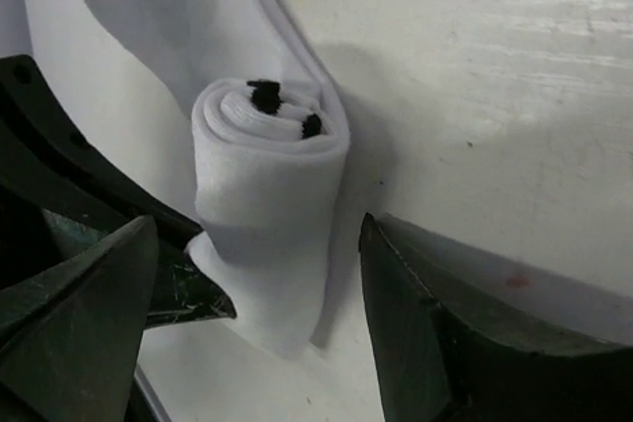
Give me the side offset to the white ribbed fabric sock @ [266, 169], measured from the fingertips. Use a full sentence.

The left-right offset of the white ribbed fabric sock @ [266, 169] with respect to the end effector is 0.3 centimetres to the right.

